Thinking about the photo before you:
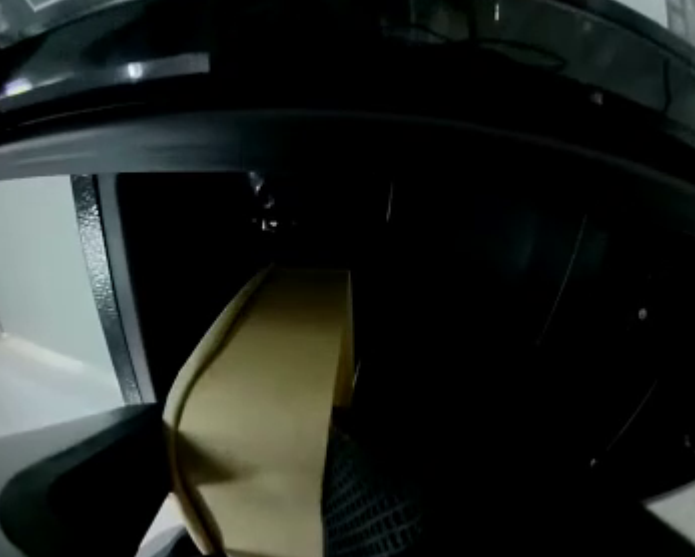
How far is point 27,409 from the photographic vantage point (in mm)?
900

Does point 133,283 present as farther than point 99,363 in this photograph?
No

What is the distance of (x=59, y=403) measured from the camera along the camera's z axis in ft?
2.790

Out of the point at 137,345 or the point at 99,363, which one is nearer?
the point at 137,345

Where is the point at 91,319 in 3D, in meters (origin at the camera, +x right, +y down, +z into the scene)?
(-0.974, 0.180, 0.885)

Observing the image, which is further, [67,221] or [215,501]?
[67,221]

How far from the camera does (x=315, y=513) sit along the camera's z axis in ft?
0.247

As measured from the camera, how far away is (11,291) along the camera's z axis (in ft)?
2.626

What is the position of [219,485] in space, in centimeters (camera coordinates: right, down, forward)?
(-3.2, 6.1, 7.2)

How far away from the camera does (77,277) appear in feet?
2.635

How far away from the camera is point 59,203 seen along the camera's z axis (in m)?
0.679

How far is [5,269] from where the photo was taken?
0.752 meters

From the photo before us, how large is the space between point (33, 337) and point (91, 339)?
436 millimetres

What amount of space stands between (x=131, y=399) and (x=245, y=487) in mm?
165

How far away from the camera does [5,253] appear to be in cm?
72.1

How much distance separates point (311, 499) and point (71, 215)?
1.121m

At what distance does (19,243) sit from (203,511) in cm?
138.6

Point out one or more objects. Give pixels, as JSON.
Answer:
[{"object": "container", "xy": [261, 417]}]
